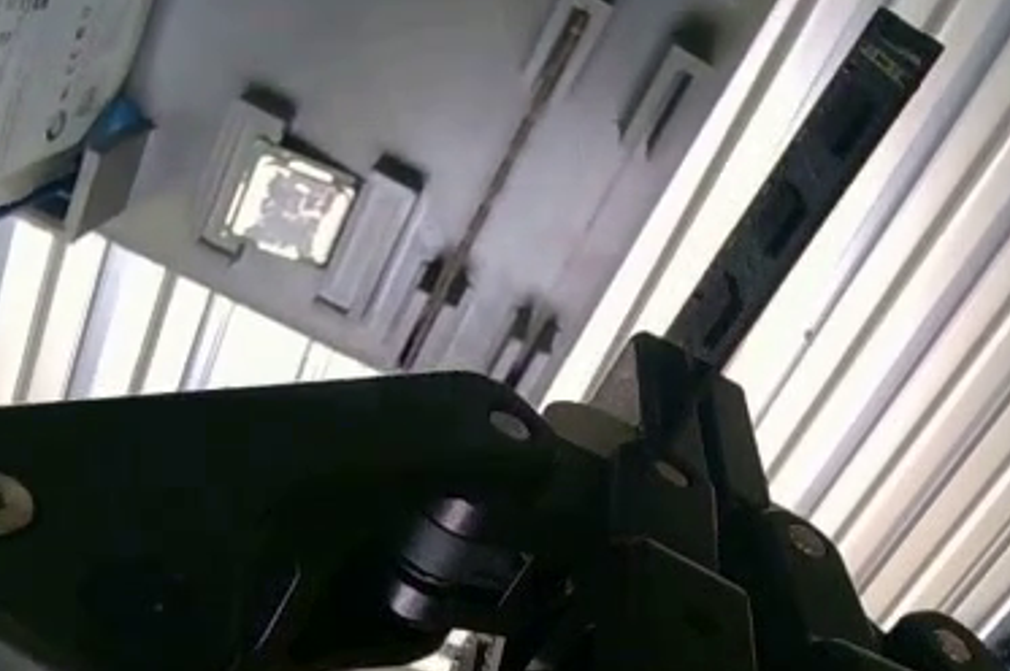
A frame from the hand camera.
<question>If the goal is to get the ram farther from the photo's vertical midline, should I tap its right or left side?
A) right B) left</question>
<answer>B</answer>
<question>Is the ram less or more of a hazard to an arm working on the left side of the view than to one on the right?
A) more B) less</question>
<answer>B</answer>
